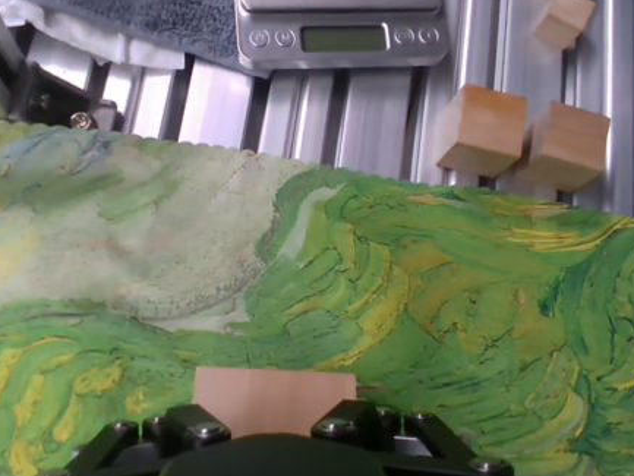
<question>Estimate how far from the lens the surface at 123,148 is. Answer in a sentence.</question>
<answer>The depth of the surface at 123,148 is 29.3 centimeters.</answer>
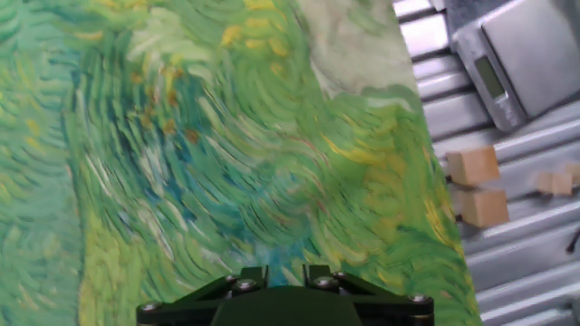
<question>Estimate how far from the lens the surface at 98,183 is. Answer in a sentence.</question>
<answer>The depth of the surface at 98,183 is 36.5 centimeters.</answer>
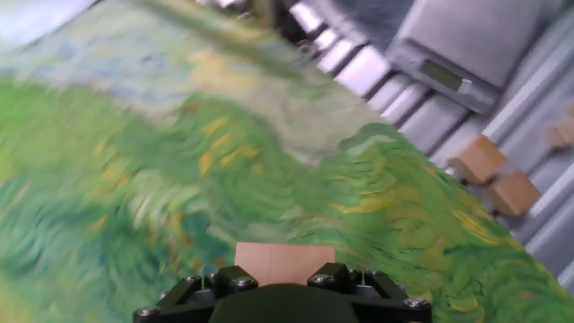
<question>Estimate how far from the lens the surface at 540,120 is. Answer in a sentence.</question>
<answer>The depth of the surface at 540,120 is 38.3 centimeters.</answer>
